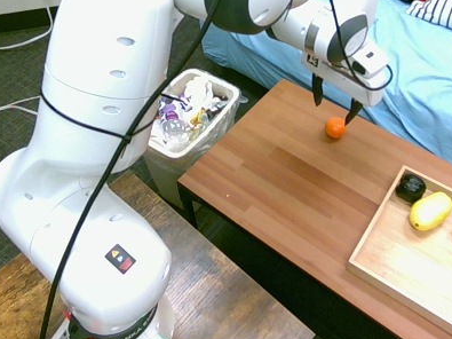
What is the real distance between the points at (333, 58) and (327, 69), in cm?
17.6
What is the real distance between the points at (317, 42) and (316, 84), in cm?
26.0
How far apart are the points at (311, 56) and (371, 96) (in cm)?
16.4
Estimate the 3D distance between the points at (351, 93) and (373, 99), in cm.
5.5
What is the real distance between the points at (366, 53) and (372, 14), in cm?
8.3
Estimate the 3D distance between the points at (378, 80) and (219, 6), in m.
0.55
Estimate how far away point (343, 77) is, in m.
0.94
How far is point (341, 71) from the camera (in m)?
0.94
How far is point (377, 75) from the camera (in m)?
0.89
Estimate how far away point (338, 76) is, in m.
0.95
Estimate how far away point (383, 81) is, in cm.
90.2
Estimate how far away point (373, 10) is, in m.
0.83
